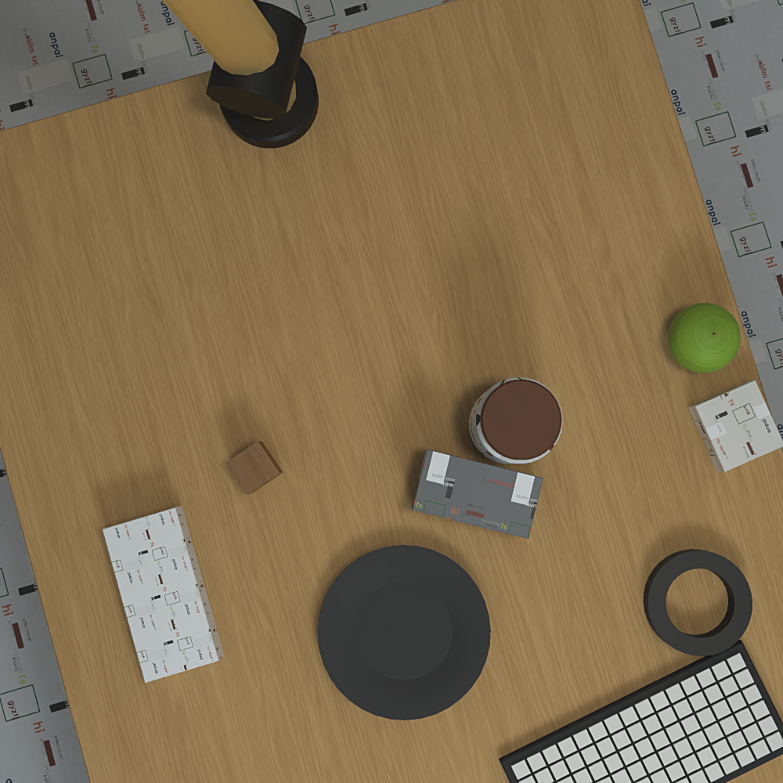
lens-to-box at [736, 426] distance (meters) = 1.22
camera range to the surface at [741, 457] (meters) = 1.22
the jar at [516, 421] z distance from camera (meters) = 1.11
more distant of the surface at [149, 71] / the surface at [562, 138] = surface at [149, 71]
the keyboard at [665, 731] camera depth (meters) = 1.21
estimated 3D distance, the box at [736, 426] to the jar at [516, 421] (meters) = 0.28
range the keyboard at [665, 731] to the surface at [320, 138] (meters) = 0.77
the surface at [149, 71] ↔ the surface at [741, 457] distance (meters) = 1.53
